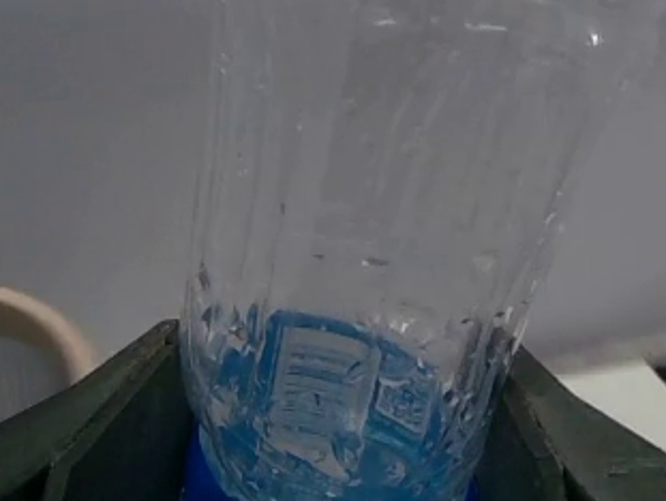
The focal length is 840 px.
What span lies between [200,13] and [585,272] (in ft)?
1.450

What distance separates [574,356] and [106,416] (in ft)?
2.525

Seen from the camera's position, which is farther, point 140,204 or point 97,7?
point 140,204

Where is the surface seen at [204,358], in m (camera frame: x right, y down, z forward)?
(-0.020, 0.017, 0.130)

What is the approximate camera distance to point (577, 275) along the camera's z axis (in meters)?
0.766

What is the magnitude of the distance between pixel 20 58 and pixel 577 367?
57.3cm

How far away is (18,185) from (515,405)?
486 mm

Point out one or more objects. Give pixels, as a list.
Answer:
- bottle (412, 131)

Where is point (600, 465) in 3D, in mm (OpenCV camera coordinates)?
(27, 21, 82)

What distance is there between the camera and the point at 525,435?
94mm

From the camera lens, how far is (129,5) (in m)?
0.482

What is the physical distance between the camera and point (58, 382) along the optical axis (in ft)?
1.192

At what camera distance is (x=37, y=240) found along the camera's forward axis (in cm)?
56.6

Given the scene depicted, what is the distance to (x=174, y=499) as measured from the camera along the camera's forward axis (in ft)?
0.356

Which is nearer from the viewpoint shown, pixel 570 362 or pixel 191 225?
pixel 191 225

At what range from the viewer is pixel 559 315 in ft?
2.614

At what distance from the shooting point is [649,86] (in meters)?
0.647

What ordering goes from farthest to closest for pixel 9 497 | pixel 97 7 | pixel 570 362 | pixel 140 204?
pixel 570 362 → pixel 140 204 → pixel 97 7 → pixel 9 497
